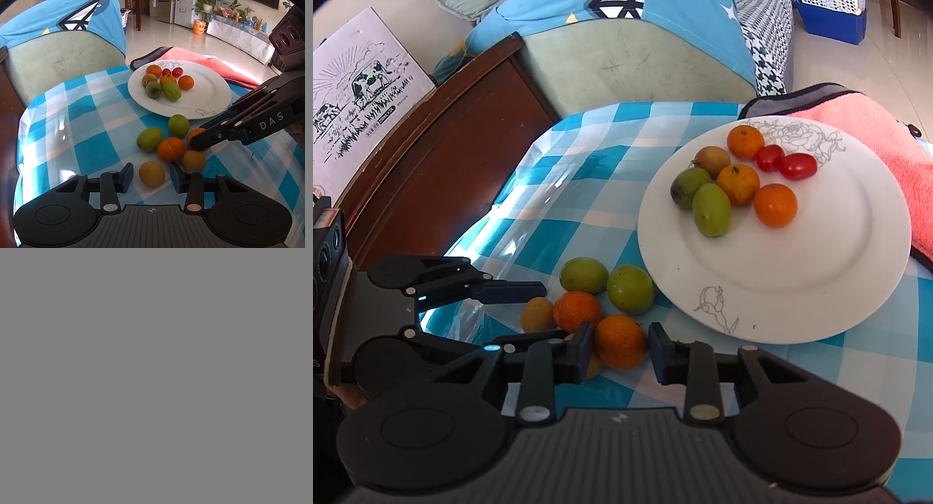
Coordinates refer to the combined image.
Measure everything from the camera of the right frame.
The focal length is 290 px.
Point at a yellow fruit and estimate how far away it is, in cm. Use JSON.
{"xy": [538, 315], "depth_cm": 19.8}
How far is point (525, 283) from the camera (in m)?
0.21
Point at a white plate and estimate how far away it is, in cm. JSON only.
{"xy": [817, 291], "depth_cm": 13.4}
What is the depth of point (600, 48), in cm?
29.5
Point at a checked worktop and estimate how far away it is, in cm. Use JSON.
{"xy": [814, 356], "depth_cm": 12.5}
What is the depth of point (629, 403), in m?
0.16
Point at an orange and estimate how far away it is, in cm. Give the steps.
Position in the image: (620, 341)
Opposite edges: (620, 314), (620, 370)
Size in pixels = 370 - 314 = 56 px
Actual size ≈ 3.2 cm
Distance = focal length · actual size / size in pixels = 290 · 3.2 / 56 = 16.6 cm
